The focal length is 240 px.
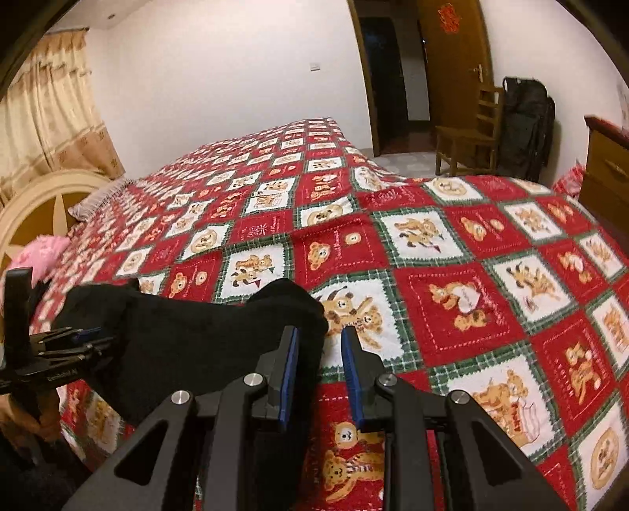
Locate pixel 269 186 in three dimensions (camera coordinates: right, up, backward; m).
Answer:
(-0.097, 0.170, -0.465)

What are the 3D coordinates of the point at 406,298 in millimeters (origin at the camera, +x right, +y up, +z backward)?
(70, -22, -181)

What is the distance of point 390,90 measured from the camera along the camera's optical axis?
112.57 inches

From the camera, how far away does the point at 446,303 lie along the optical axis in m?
0.17

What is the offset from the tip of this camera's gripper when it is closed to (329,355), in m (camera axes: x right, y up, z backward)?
(0.007, -0.021, -0.027)

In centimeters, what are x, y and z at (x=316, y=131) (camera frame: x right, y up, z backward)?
(-0.1, 53.3, -82.0)

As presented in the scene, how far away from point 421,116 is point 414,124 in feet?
0.88

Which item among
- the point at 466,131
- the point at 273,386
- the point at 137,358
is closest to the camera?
the point at 273,386

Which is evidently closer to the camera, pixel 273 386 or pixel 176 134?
pixel 273 386

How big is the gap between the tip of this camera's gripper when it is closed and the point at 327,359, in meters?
0.04

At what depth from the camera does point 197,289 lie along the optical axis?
0.27 meters

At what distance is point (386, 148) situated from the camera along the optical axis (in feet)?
8.05

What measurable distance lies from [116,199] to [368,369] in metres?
1.67

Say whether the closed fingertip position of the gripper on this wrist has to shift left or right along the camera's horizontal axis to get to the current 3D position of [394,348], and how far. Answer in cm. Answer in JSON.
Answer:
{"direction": "right", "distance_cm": 5.1}

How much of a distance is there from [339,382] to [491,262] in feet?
0.62

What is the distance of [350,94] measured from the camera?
6.060 ft

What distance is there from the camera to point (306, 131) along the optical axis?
83.9 cm

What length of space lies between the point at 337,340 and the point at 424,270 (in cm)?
10.3

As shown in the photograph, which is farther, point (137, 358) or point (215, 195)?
point (215, 195)

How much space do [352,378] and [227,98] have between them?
2478 millimetres

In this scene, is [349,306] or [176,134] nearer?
[349,306]

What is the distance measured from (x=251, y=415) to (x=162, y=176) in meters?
1.41

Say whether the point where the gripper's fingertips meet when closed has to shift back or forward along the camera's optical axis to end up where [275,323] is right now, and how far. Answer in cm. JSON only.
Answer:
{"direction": "forward", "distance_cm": 2.2}

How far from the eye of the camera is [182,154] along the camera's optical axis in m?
1.95

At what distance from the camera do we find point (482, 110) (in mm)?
1258

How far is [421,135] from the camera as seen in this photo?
2.94 m

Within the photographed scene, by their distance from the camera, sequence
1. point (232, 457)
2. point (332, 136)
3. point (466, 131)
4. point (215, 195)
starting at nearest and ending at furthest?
point (232, 457) → point (215, 195) → point (332, 136) → point (466, 131)
